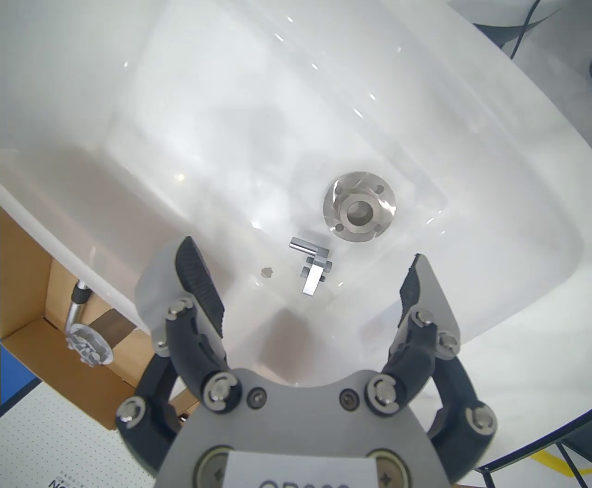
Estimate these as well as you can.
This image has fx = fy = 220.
Width across the round silver metal flange, please. 5.5 centimeters
distance from the white plastic tray at (509, 137) to the small silver metal bracket at (314, 267)? 16.8 centimeters
In this picture, how far from the camera is the small silver metal bracket? 19.3 centimeters
